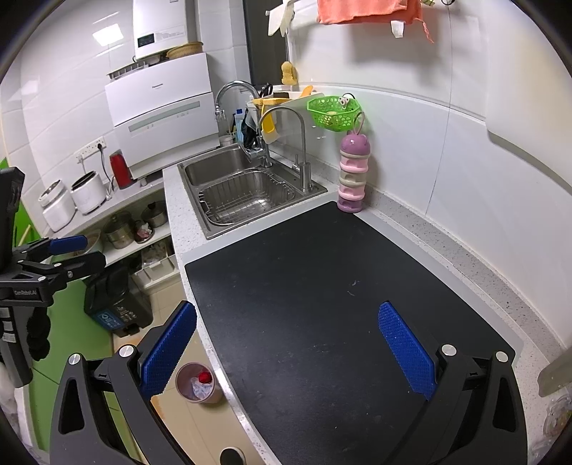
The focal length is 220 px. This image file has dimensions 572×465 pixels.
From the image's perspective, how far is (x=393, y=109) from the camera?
0.403 m

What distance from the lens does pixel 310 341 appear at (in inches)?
13.38

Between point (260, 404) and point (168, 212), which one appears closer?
point (260, 404)

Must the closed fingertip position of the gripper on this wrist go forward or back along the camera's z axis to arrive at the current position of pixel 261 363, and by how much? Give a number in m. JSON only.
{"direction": "forward", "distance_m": 0.185}

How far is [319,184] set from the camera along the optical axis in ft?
2.347

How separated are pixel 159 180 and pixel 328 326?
3.838ft

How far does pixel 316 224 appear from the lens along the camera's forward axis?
0.564 m

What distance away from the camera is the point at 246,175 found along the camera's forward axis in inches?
34.04

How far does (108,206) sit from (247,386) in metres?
1.267

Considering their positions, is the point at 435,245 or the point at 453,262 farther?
the point at 435,245

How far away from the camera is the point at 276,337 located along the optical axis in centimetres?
34.9

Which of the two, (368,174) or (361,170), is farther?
(368,174)

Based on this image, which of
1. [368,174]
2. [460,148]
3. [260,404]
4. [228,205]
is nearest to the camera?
[260,404]

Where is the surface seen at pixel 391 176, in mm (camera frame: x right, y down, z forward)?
(267, -173, 509)

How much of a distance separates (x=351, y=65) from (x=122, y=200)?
1.243 meters

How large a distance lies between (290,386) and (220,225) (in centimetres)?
46.0

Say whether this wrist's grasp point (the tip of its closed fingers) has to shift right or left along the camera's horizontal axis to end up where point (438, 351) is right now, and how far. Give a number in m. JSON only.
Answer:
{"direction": "right", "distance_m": 0.058}

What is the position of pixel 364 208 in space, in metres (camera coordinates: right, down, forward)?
(0.219, -0.100, 0.604)

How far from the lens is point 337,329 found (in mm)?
351

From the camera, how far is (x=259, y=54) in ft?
2.715

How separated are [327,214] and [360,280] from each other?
0.765 ft

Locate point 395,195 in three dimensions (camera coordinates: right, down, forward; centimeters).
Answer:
(28.2, -12.6, 52.5)

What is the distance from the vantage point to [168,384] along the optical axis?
3.060 ft

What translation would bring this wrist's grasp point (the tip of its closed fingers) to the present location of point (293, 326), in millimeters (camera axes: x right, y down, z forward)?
(7, 107, 235)

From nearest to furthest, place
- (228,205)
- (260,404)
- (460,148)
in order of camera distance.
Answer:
(260,404) → (460,148) → (228,205)

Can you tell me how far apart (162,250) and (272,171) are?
3.576 ft

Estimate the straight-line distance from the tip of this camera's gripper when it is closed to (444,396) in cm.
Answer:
10.0
